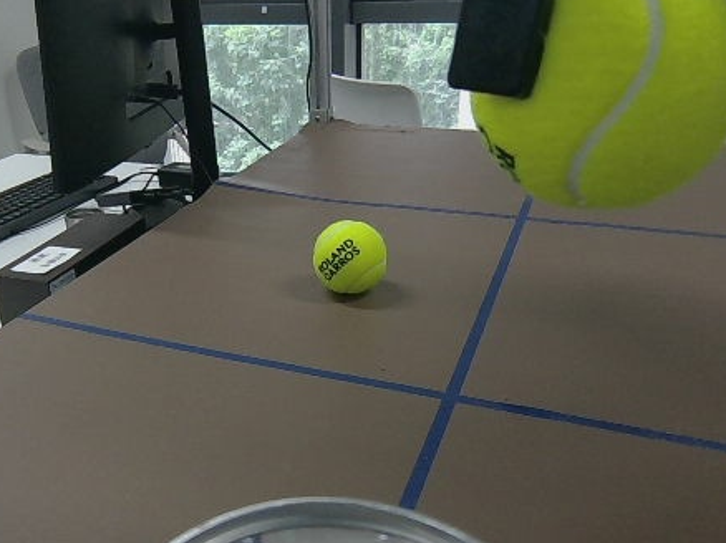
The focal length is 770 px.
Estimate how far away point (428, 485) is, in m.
0.479
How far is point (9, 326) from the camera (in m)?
0.694
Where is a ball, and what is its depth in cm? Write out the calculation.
Pixel: (635, 103)
Opposite edges: (548, 35), (719, 148)
Apparent size = √((719 - 548)² + (148 - 35)²) = 205 px
Physical size ≈ 6.0 cm
Depth = focal length · physical size / apparent size = 770 · 6.0 / 205 = 22.5 cm
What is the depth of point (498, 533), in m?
0.438
